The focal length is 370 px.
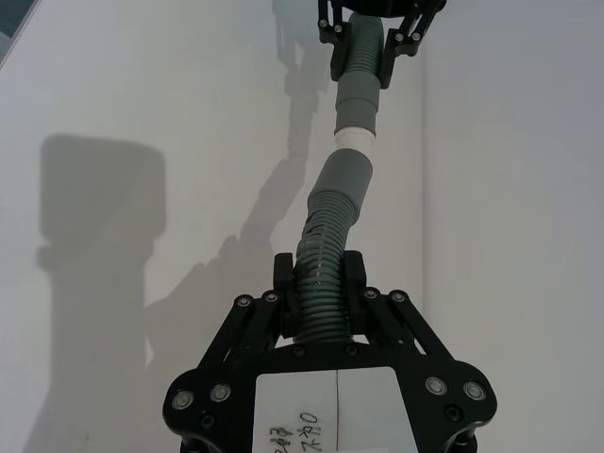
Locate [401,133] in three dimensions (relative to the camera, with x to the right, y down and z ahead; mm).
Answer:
(124, -118, 468)

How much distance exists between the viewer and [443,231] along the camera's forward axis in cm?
54.7

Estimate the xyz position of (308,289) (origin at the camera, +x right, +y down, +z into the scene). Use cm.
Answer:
(0.2, 2.7, 15.7)

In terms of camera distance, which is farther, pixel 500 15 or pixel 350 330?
pixel 500 15

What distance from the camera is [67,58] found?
17.4cm

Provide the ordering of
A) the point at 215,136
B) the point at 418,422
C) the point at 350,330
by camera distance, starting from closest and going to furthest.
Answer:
the point at 418,422 → the point at 350,330 → the point at 215,136

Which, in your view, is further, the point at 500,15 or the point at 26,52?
the point at 500,15

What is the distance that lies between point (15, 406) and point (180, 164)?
0.432ft

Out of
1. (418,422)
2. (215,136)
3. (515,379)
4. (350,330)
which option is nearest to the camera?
(418,422)

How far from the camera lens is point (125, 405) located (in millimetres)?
171

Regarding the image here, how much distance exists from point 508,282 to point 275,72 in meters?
0.403

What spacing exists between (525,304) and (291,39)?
1.360 ft

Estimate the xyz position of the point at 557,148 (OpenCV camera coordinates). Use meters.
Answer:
(0.337, -0.103, 0.488)

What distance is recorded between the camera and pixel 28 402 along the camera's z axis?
0.147 meters

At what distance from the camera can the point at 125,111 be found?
0.629ft

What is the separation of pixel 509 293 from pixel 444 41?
418mm

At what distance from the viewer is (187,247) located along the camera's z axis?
205 mm

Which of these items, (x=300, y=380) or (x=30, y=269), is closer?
(x=300, y=380)

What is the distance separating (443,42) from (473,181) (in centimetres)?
24.8

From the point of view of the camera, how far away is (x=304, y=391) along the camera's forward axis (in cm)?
10.5

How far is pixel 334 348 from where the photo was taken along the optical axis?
0.391 ft

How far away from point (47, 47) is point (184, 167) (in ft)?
0.268

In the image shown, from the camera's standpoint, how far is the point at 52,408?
0.152 m
